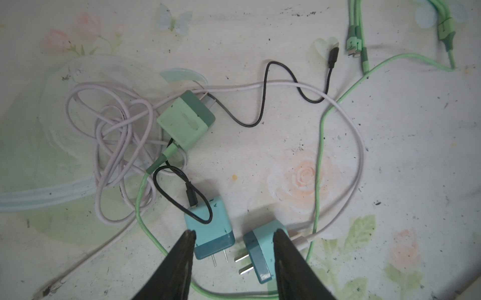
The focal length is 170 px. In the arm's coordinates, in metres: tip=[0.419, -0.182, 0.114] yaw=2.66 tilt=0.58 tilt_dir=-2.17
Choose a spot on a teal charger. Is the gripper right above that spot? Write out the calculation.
Teal charger: at (214, 233)
Where the gripper would land: (226, 207)
Offset right in the picture ≈ -0.012 m
Offset up in the picture ≈ -0.023 m
Picture right, in the arm's axes = (cos(yaw), sin(yaw)) = (cos(2.66), sin(2.66)) = (-0.886, 0.463)
Picture up, in the arm's axes = (-sin(yaw), cos(yaw)) = (-0.463, -0.886)
Move = offset right × picture right + offset up × picture up = -0.012 × (-0.886, 0.463) + (-0.023) × (-0.463, -0.886) = (0.021, 0.015) m
New position = tip + move = (0.419, -0.182) + (0.021, 0.015) = (0.440, -0.167) m
Distance to move = √(0.021² + 0.015²) = 0.026 m
Lined up (within 0.02 m)? 0.026 ≥ 0.02, so no
